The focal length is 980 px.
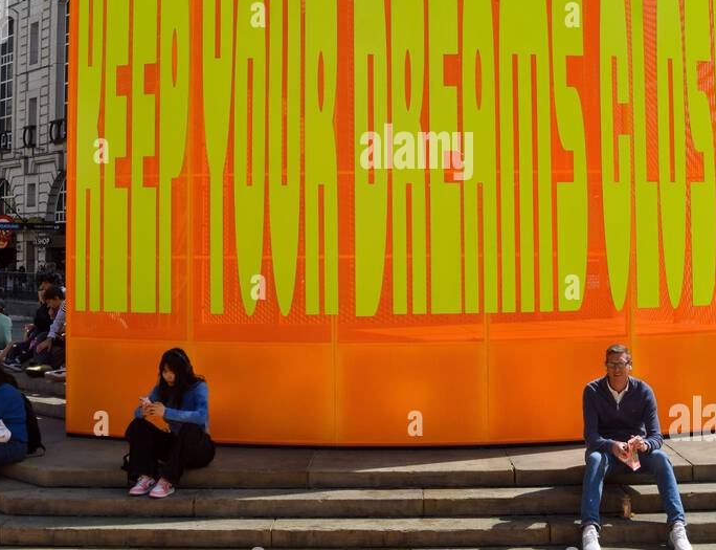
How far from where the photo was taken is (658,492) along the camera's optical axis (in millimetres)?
7015

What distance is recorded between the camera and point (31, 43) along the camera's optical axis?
4603 centimetres

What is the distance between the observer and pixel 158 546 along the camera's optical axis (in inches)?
279

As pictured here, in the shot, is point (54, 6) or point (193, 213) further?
point (54, 6)

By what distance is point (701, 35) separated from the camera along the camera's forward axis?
8885 mm

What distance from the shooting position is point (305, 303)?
8671 mm

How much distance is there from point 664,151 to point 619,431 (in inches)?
115

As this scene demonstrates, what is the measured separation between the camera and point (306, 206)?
28.3ft

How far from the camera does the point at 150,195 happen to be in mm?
9148

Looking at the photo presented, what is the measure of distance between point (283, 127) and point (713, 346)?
441 cm

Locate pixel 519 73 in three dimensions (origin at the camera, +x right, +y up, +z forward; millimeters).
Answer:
(1421, 1765, 8478)

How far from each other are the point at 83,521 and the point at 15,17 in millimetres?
44988

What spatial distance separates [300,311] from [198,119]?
78.1 inches

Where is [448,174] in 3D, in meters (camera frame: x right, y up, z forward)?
(0.79, 0.88, 8.51)

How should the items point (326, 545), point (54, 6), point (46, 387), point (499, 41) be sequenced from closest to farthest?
point (326, 545)
point (499, 41)
point (46, 387)
point (54, 6)

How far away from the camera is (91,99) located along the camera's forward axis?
9.42 m

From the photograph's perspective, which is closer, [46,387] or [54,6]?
[46,387]

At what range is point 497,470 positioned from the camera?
751 centimetres

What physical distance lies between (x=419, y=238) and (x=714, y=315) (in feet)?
9.46

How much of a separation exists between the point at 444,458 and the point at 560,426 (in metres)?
1.14

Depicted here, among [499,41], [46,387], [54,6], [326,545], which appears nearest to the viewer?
[326,545]

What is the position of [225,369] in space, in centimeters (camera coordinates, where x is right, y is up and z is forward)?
(-116, -82, 885)

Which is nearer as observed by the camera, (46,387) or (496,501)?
(496,501)
